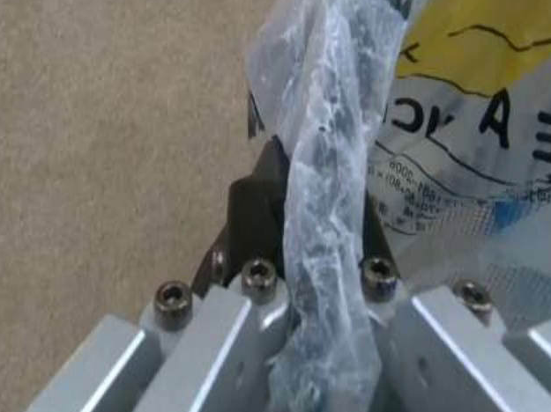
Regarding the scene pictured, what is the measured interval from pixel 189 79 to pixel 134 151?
9.0 centimetres

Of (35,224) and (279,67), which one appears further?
(35,224)

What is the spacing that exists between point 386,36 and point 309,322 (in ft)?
0.179

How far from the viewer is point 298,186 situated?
102mm

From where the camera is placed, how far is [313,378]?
0.096 m

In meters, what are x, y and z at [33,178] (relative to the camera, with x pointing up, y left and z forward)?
(0.021, 0.240, 0.411)

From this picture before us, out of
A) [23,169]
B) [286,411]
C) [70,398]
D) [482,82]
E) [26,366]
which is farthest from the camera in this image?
[23,169]

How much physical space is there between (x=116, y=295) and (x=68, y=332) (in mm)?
47

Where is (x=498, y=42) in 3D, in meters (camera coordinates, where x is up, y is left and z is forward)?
(0.049, -0.089, 0.172)

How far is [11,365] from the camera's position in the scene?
14.26 inches

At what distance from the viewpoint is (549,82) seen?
17.7cm

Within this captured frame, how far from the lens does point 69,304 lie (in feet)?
1.264

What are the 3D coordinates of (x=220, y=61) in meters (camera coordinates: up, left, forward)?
(0.127, 0.063, 0.490)

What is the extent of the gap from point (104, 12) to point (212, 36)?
0.420 ft

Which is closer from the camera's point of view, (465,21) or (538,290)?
(465,21)

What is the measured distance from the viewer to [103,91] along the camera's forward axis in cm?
45.2

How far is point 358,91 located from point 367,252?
0.030 meters

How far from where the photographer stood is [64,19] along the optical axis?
1.536 feet

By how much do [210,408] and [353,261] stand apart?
43 millimetres

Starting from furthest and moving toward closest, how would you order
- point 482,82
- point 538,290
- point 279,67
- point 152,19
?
point 152,19
point 538,290
point 482,82
point 279,67

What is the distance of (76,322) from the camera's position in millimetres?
382

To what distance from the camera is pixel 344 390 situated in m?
0.096
